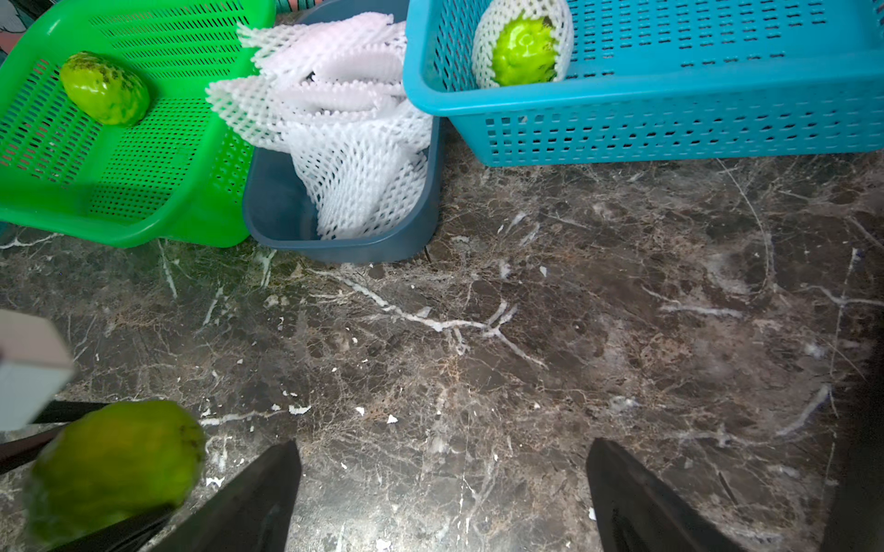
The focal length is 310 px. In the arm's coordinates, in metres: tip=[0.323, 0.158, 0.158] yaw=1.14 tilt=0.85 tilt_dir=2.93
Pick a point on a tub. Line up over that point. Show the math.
Tub: at (286, 224)
Where the gripper would land: (485, 430)
Offset right in the picture: about -0.168 m
Offset up in the picture: about 0.158 m
Picture right, in the arm's axes = (cos(yaw), sin(yaw)) = (cos(1.14), sin(1.14)) = (0.418, 0.909)
Picture up, in the arm's axes = (-sin(yaw), cos(yaw)) = (-0.909, 0.418)
Move = offset right * picture right + offset up * picture up = -0.168 * (0.418, 0.909) + 0.158 * (-0.909, 0.418) = (-0.214, -0.087) m
Target = tip + move = (0.323, 0.158) + (-0.214, -0.087) = (0.109, 0.071) m
Distance to move = sqrt((-0.214)^2 + (-0.087)^2) = 0.231 m
Lined up before the move (within 0.02 m)? 0.231 >= 0.02, so no
